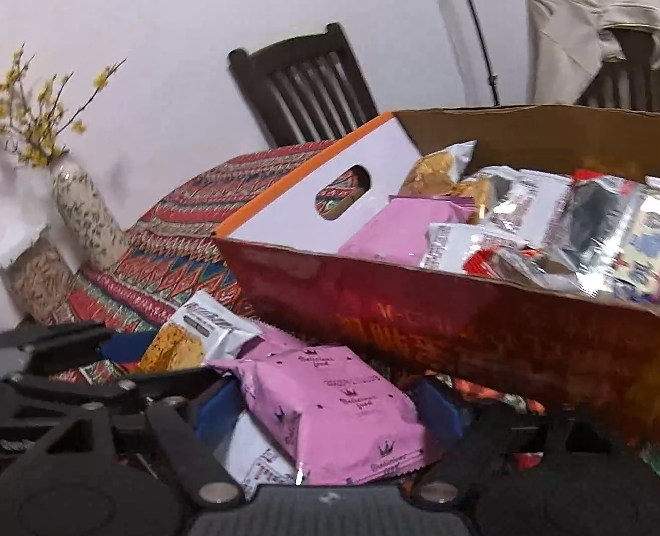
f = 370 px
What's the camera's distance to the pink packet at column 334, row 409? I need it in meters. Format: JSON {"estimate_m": 0.116}
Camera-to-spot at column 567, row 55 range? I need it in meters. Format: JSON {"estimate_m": 0.692}
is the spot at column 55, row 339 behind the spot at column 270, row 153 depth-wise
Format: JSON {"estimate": false}
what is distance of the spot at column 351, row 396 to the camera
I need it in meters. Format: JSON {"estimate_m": 0.125}
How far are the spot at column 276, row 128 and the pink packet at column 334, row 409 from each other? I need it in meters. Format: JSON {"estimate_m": 0.781}
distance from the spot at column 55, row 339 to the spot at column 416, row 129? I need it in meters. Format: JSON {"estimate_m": 0.337}
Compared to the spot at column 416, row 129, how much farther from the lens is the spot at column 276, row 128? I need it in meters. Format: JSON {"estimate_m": 0.468}
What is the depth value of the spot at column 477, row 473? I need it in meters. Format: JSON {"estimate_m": 0.059}
